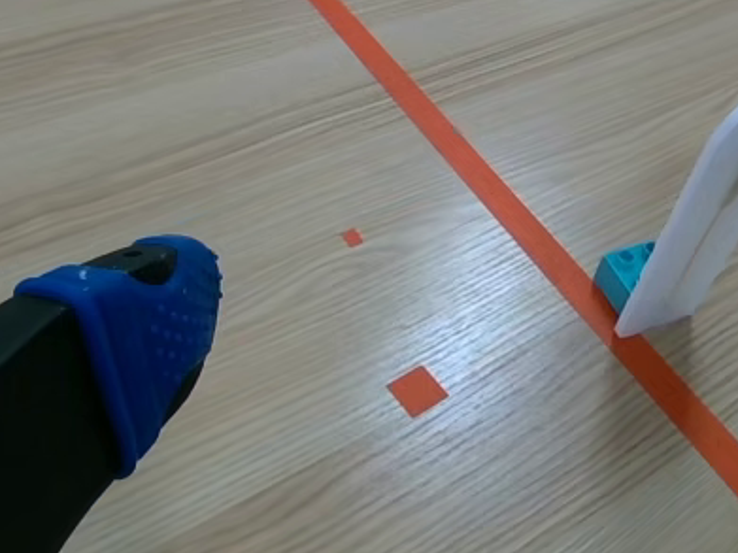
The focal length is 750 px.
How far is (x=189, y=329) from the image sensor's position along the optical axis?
111 millimetres

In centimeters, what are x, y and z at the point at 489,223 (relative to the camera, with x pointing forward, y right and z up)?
(38.9, 6.4, 2.8)

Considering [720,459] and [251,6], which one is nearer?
[720,459]

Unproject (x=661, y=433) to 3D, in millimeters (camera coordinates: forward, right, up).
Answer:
(320, 130, -70)

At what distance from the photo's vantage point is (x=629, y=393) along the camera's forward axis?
332 mm

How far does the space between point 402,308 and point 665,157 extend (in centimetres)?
19.6

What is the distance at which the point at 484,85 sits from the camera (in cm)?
45.4

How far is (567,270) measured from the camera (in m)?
0.371

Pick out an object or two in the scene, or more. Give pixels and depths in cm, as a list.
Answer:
- small teal brick [623,278]: 34.3 cm

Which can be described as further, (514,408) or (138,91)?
(138,91)

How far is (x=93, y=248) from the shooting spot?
1.212 feet

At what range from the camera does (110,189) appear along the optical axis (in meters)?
0.390

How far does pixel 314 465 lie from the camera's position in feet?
1.014

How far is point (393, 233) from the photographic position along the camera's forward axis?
15.06 inches

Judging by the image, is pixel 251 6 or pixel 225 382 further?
pixel 251 6

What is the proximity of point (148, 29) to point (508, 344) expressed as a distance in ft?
0.984

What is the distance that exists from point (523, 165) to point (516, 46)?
0.365 feet
